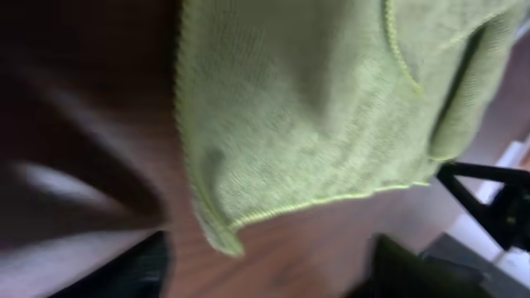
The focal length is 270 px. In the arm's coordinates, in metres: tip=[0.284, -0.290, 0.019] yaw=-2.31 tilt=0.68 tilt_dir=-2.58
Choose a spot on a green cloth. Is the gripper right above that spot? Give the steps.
Green cloth: at (335, 90)
Going straight down, the gripper lands at: (227, 203)
Offset right in the image ≈ 0.060 m
Offset up in the image ≈ 0.034 m
Image right, in the arm's axes = (cos(yaw), sin(yaw)) = (cos(-2.31), sin(-2.31)) = (-0.674, -0.739)
Image up, in the arm's axes = (-sin(yaw), cos(yaw)) = (0.739, -0.674)
Move = offset right × image right + offset up × image up = 0.060 × (-0.674, -0.739) + 0.034 × (0.739, -0.674) = (-0.015, -0.067) m
Goal = tip + move = (0.284, -0.290) + (-0.015, -0.067) = (0.269, -0.357) m
Length of the move = √((-0.015)² + (-0.067)²) = 0.069 m
Lined up (within 0.02 m)? 0.069 ≥ 0.02, so no
